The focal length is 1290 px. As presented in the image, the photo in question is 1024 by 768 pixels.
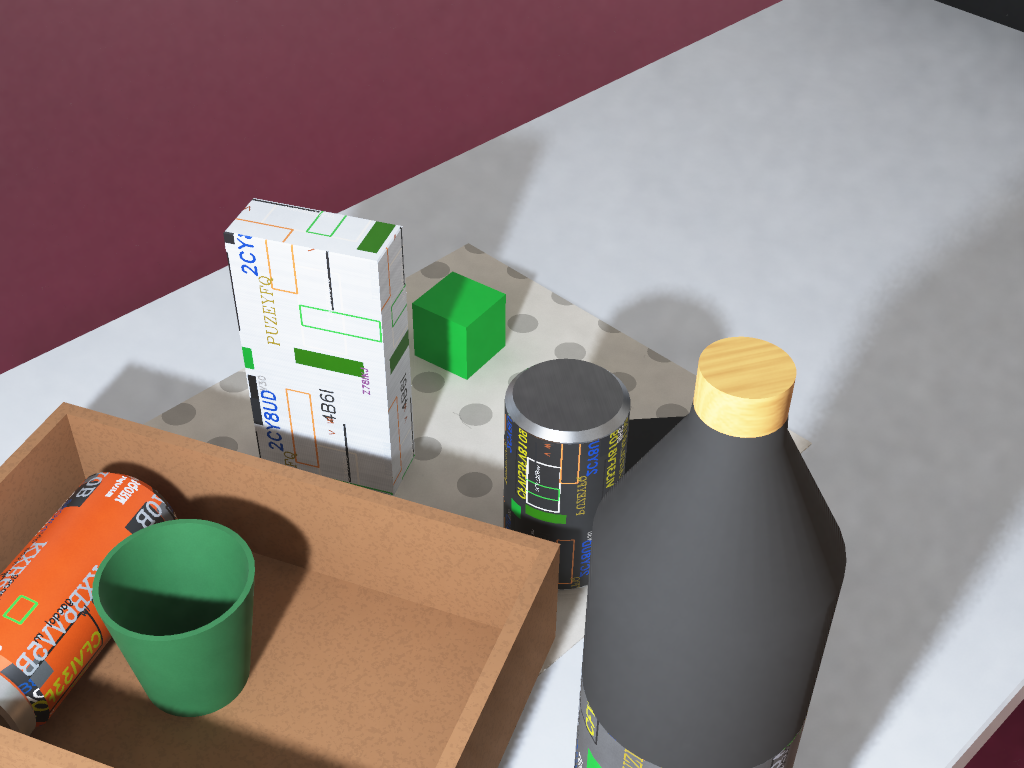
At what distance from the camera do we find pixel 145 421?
834mm

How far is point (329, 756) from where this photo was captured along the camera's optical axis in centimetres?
64.2

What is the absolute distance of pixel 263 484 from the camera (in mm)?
700

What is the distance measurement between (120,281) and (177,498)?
1.703 m

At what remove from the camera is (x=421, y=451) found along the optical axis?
0.814m

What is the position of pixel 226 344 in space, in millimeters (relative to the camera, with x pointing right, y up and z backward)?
(-199, 28, -895)

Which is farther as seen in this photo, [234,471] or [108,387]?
[108,387]

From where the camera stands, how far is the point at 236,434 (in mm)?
824

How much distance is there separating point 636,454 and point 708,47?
1.945ft

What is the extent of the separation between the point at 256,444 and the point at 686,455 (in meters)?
0.462

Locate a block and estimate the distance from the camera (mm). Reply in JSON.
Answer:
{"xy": [459, 324], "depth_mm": 840}

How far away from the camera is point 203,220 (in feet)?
8.181

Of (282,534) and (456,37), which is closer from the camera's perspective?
(282,534)

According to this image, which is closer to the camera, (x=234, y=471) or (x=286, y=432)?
(x=234, y=471)

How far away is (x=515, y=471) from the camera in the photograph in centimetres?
68.2

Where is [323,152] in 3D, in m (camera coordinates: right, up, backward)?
(-0.395, 0.485, -2.692)

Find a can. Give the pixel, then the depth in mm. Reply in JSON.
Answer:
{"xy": [563, 455], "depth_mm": 655}

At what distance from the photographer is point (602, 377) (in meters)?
0.682
